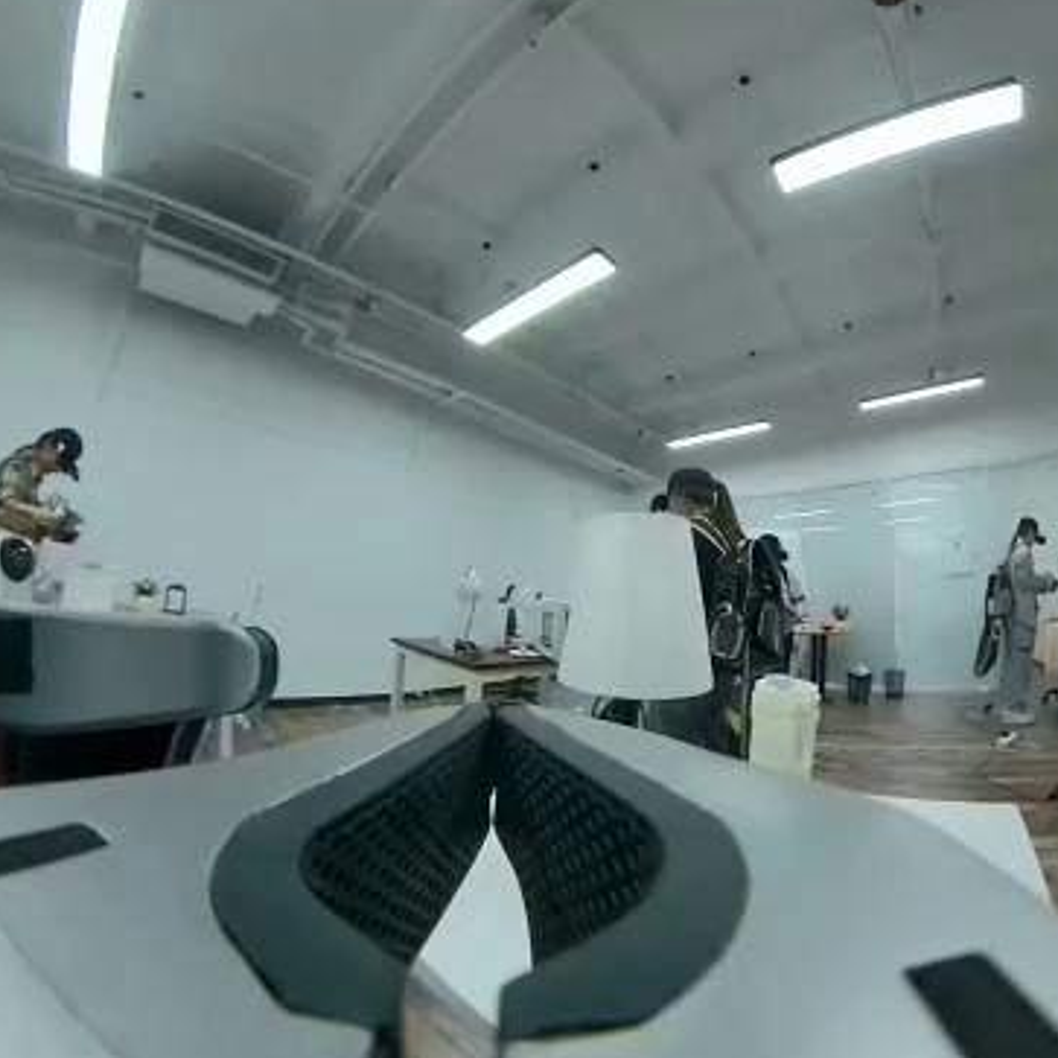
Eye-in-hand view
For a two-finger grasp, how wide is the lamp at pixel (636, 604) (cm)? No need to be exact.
about 13 centimetres
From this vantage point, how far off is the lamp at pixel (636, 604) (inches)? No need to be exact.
about 15 inches
